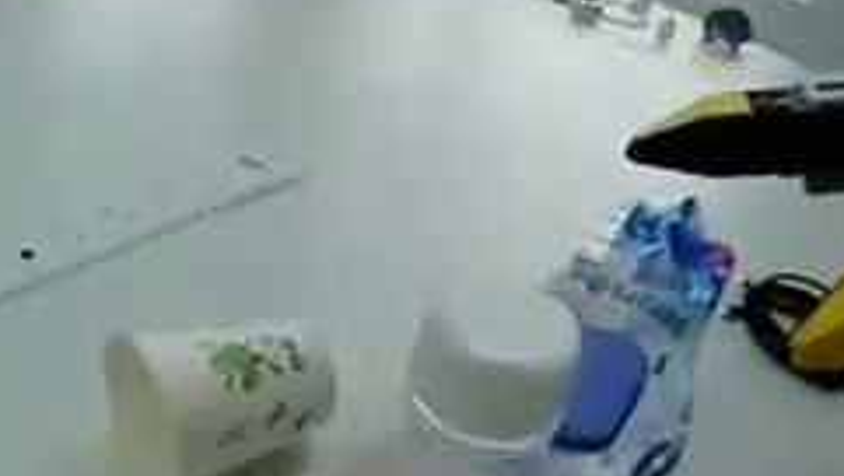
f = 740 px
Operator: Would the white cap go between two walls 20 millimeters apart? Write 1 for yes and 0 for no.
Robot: 0
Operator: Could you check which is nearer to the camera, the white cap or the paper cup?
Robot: the white cap
